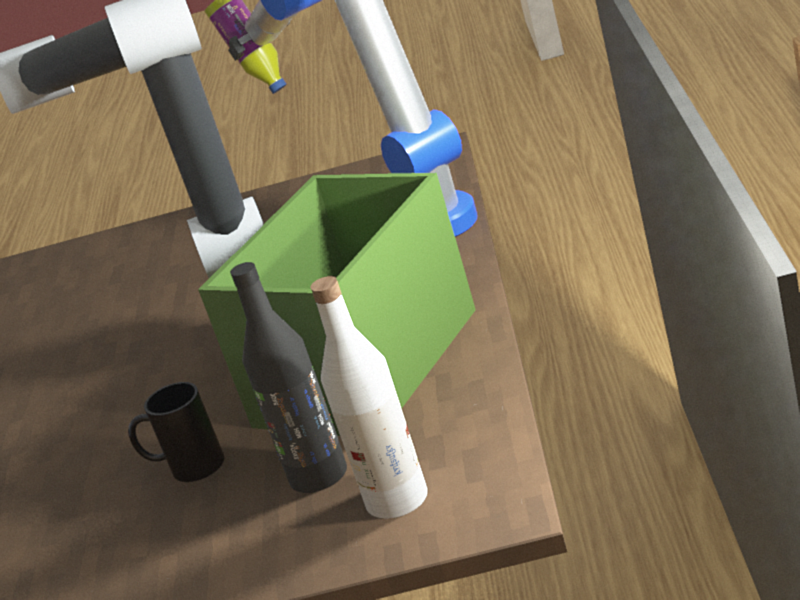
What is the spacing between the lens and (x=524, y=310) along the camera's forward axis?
3429 mm

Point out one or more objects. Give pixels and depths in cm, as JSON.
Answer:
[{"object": "mug", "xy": [180, 432], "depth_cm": 186.9}]

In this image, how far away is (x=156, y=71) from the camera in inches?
75.90

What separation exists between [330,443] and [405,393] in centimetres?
16.7

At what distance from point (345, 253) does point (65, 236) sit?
2.594m

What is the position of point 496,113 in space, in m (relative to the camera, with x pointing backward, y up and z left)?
(-4.464, 0.563, -0.291)

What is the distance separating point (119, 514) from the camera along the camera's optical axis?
1887 millimetres

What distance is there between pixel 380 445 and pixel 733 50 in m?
3.035

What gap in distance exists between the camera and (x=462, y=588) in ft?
8.712

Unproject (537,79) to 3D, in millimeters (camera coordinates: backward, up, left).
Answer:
(-4607, 687, -428)

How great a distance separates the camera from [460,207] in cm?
230.1

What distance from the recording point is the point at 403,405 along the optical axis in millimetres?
1926

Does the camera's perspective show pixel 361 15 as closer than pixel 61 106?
Yes

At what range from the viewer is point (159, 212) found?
450.6cm

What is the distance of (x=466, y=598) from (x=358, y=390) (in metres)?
1.091

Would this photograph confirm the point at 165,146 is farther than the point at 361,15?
Yes

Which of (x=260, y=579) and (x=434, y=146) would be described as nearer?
(x=260, y=579)

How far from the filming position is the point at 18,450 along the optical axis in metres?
2.095
